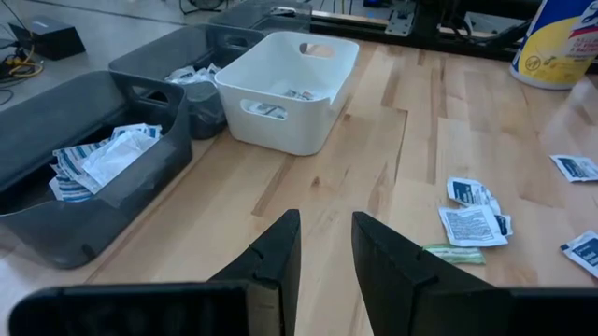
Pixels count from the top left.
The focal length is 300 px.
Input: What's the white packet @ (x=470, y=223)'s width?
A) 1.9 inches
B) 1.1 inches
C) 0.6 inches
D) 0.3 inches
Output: A)
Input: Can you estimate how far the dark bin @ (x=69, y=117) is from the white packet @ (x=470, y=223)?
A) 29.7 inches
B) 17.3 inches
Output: B)
